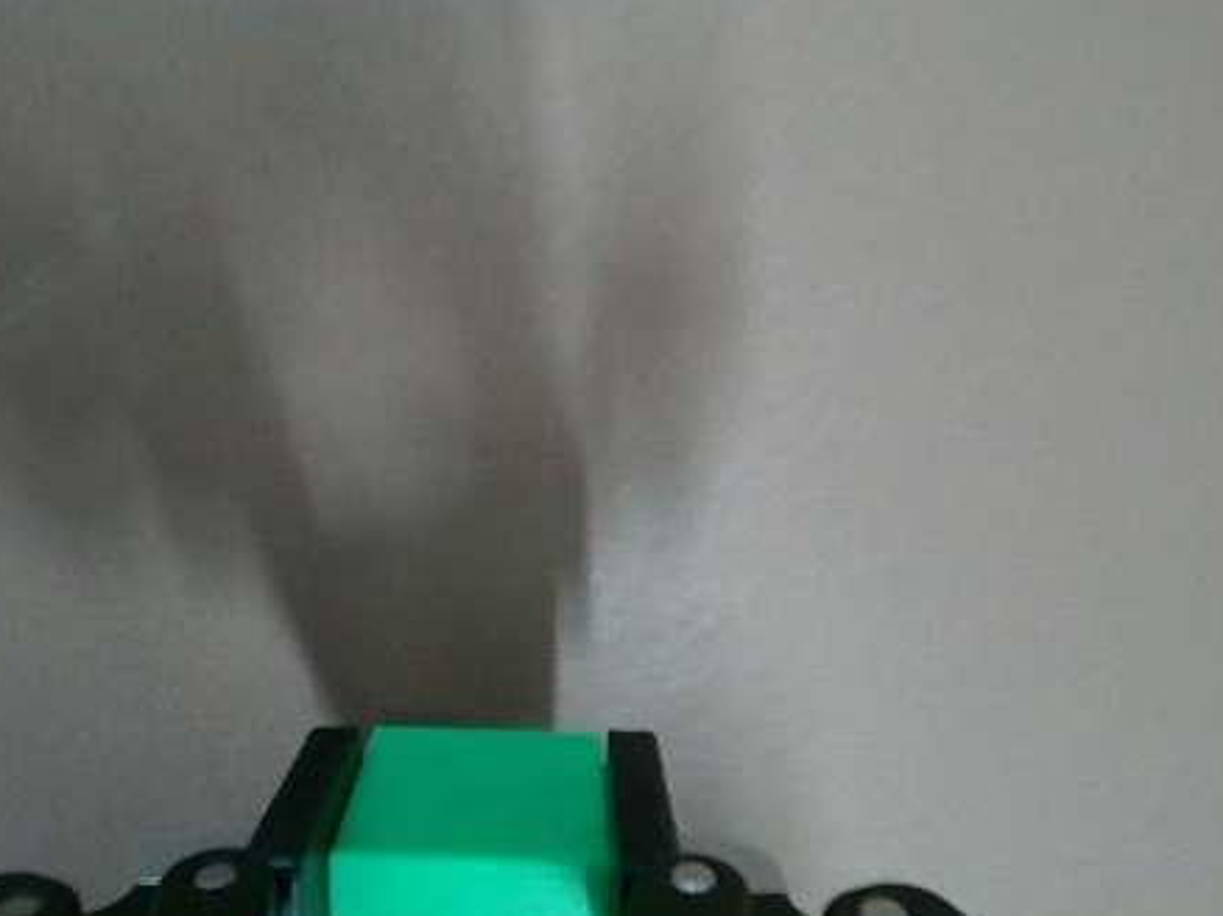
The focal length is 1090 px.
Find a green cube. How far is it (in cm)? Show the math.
Position in the image: (476, 839)
Edges: (330, 909), (612, 909)
Size in the image = 612 - 330 = 282 px
Actual size ≈ 3.1 cm
Distance = focal length * actual size / size in the image = 1090 * 3.1 / 282 = 12.0 cm
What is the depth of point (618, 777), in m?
0.145
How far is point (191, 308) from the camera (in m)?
0.172
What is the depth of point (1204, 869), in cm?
21.7
